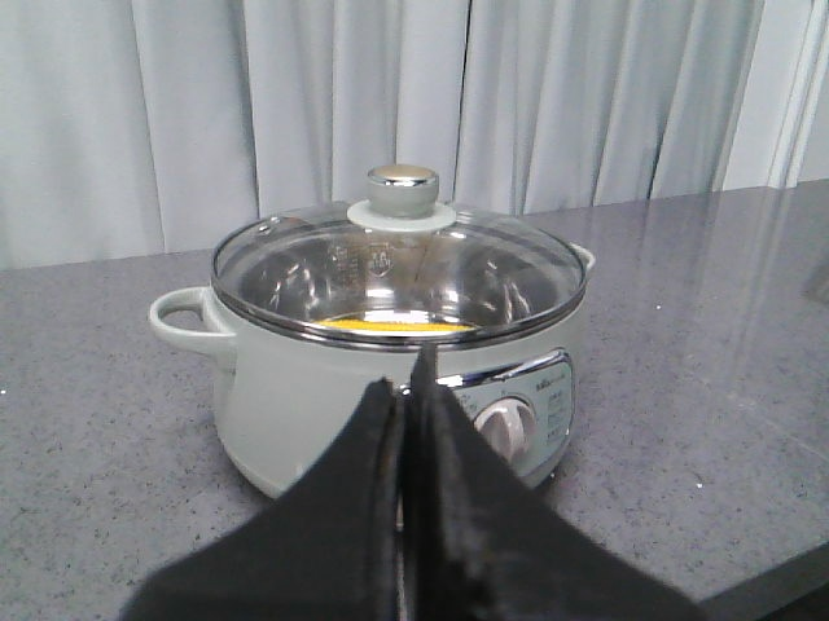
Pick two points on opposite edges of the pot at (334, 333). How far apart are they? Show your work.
Physical size ~ 23.6 cm
Edges: (160, 338), (583, 319)
Size in the image = sqrt((583 - 160)**2 + (338 - 319)**2) = 423 px
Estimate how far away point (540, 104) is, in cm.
92.9
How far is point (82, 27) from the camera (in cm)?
65.7
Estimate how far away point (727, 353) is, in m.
0.590
